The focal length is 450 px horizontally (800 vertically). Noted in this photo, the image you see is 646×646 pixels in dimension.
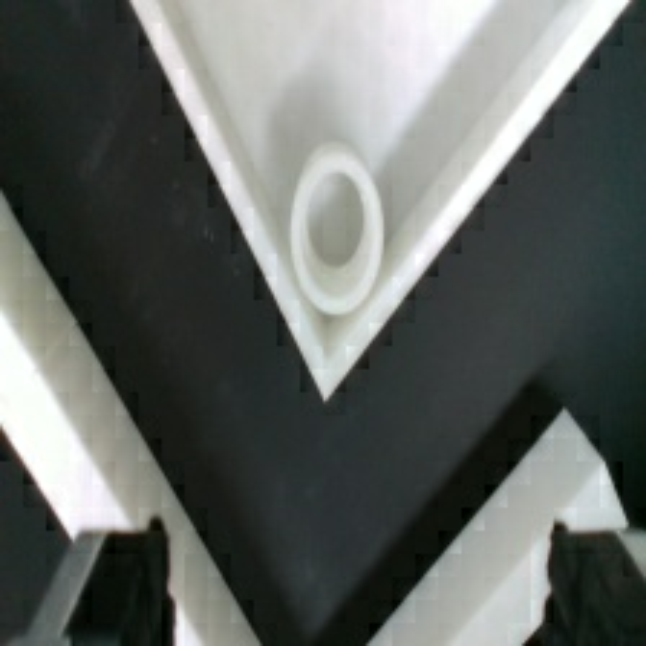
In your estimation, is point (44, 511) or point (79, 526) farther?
point (44, 511)

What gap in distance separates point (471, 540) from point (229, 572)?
10.8 cm

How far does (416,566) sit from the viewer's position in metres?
0.213

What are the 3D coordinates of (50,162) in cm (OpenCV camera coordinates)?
(-10.7, -3.4, 17.6)

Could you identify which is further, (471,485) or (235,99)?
(471,485)

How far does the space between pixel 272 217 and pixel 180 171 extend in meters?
0.039

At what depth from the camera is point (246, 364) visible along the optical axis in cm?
19.3

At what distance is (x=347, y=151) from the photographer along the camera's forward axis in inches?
6.10

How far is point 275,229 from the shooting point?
0.169m

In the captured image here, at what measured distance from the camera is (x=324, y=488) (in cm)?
20.4

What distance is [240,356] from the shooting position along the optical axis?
0.632 ft

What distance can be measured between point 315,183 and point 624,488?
16.7 cm

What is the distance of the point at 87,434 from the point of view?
0.560ft

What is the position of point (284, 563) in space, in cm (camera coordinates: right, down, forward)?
(-2.0, 6.4, 21.0)

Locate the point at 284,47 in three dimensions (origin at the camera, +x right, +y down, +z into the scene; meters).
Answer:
(-0.016, -0.057, 0.172)

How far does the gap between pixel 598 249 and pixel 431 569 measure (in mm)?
105

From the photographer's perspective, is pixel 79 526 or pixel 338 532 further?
pixel 338 532

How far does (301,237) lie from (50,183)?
0.101 meters

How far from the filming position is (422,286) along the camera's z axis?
0.626ft

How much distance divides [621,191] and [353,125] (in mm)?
113

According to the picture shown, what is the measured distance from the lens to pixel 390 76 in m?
0.175
